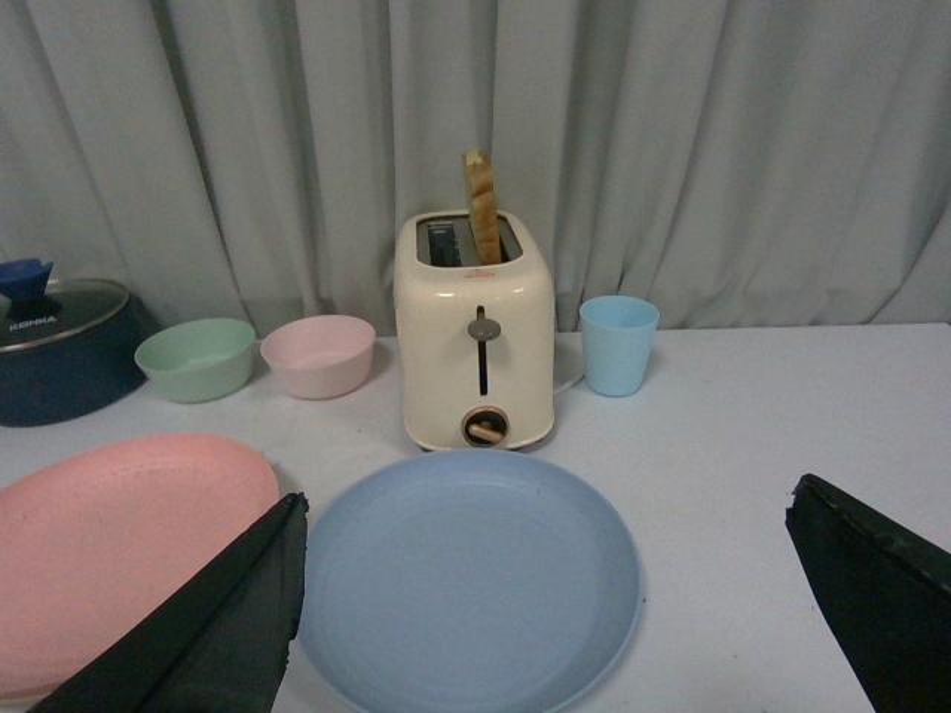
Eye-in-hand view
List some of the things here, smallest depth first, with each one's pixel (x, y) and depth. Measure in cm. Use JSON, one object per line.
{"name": "blue plate", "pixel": [465, 581], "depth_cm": 40.2}
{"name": "pink plate", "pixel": [94, 541], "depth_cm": 44.1}
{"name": "cream toaster", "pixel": [476, 340], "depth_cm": 45.2}
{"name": "bread slice", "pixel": [477, 168], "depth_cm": 47.6}
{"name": "light blue cup", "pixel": [617, 331], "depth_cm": 55.0}
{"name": "dark blue pot", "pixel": [66, 354], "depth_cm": 56.0}
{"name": "pink bowl", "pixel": [314, 357], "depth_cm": 66.6}
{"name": "green bowl", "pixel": [207, 360], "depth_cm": 66.6}

